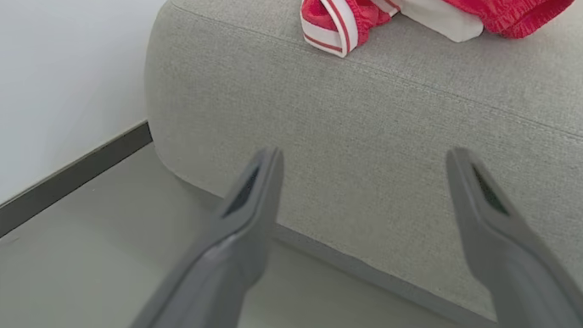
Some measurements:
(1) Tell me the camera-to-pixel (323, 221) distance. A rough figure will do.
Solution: Approximately 47 centimetres.
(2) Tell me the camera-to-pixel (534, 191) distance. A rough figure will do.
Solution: Approximately 32 centimetres.
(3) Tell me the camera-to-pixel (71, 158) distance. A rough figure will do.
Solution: Approximately 72 centimetres.
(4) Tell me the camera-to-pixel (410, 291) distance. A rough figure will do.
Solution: Approximately 49 centimetres.
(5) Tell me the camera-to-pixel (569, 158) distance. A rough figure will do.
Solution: Approximately 30 centimetres.
